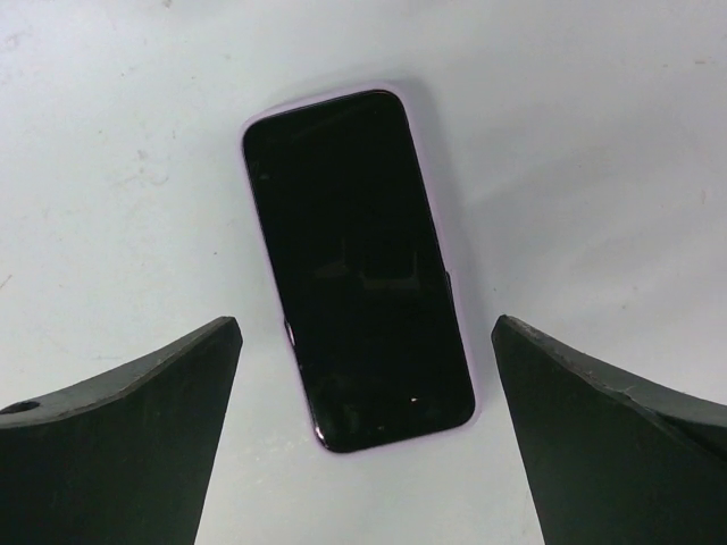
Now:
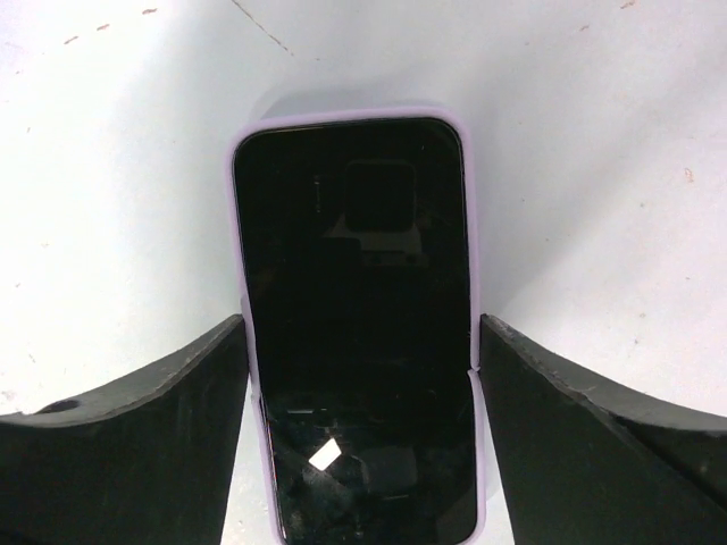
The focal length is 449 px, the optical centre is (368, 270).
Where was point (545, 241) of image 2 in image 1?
[583, 209]
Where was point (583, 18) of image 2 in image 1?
[668, 62]
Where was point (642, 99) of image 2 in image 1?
[690, 135]
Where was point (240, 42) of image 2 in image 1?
out of view
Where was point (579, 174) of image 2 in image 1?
[626, 171]
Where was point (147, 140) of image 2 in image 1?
[330, 20]
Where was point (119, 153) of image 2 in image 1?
[306, 21]
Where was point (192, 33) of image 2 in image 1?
out of view
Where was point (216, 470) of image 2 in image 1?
on the gripper
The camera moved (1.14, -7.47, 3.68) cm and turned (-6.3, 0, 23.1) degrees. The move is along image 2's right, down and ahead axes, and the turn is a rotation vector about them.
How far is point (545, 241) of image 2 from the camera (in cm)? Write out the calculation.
Match in image 1: (583, 209)
Lens distortion: small
Without the rotation = (583, 209) rotated by (6.3, 0, -23.1) degrees = (537, 76)
Parallax in y = 76 - 241 = -165 px
Pixels from centre = 76 - 270 = -194 px
Depth = (focal length * move down - pixels from centre * move ahead) / parallax = (449 * (-7.47) - (-194) * 3.68) / (-165) = (-3354.03 - (-713.92)) / (-165) = -2640.11 / (-165) = 16.0 cm
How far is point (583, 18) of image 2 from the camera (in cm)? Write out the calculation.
Match in image 1: (668, 62)
Lens distortion: small
Without the rotation = (668, 62) rotated by (6.3, 0, -23.1) degrees = (567, -112)
Parallax in y = -112 - 18 = -130 px
Pixels from centre = -112 - 270 = -382 px
Depth = (focal length * move down - pixels from centre * move ahead) / parallax = (449 * (-7.47) - (-382) * 3.68) / (-130) = (-3354.03 - (-1405.76)) / (-130) = -1948.27 / (-130) = 15.0 cm
